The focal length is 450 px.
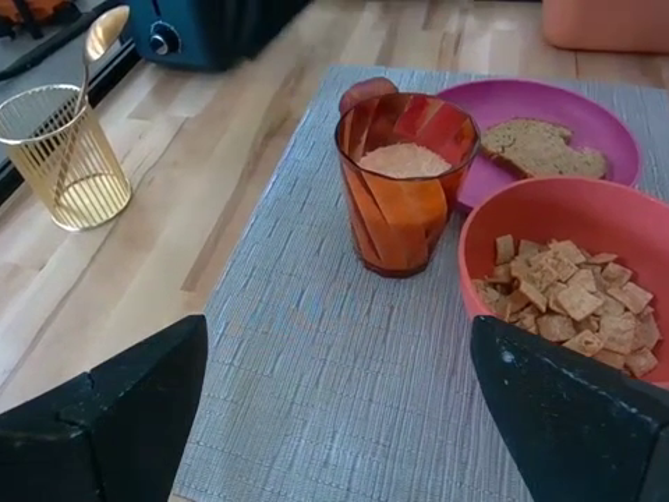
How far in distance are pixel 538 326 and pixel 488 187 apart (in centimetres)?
15.4

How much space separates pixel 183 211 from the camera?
0.412 m

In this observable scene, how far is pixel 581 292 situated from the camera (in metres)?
0.289

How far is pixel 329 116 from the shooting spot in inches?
19.30

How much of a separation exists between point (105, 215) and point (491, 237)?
332 mm

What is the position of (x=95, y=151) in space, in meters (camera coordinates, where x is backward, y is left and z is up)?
(-0.372, 0.205, 0.086)

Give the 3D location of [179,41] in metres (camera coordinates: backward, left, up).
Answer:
(-0.520, 0.184, 0.248)

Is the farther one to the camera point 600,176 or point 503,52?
point 503,52

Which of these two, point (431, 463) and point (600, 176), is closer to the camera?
point (431, 463)

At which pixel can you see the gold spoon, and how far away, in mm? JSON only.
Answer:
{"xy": [106, 28], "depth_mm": 315}

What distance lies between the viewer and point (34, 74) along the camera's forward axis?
233.4cm

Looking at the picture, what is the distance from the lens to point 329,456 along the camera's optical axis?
27.2 cm

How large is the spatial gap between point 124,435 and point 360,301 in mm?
280

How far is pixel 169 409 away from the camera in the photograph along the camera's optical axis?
8.1 cm

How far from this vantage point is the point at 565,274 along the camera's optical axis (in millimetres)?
303

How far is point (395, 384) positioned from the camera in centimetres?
29.9

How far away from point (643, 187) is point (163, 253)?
416 millimetres

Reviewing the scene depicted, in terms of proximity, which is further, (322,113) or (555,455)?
(322,113)
